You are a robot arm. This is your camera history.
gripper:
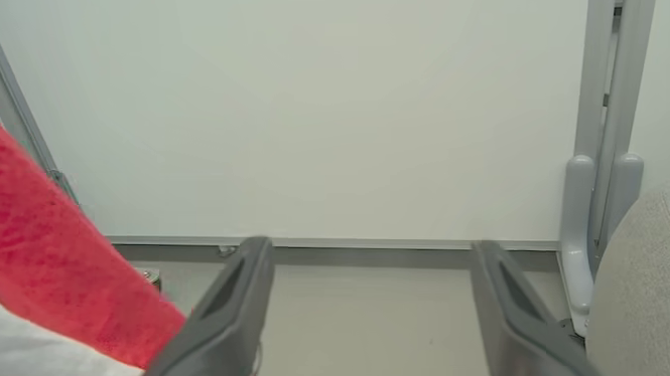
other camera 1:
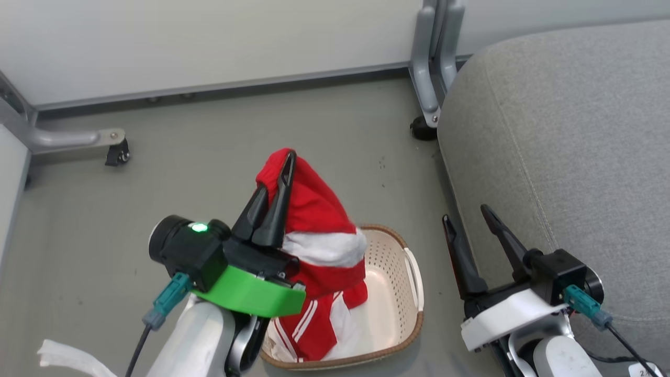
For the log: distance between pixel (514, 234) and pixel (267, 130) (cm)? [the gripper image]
Around 45.3 cm.
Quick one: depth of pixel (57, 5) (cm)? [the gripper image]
About 82.3 cm.
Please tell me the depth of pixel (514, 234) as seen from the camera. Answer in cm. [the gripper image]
Pixel (514, 234) sits about 82.2 cm away.
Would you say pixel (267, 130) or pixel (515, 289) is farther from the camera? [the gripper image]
Pixel (267, 130) is the farther one.
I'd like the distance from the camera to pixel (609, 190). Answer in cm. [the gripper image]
Depth: 73.2 cm.
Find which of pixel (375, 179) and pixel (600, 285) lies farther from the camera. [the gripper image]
My answer is pixel (375, 179).
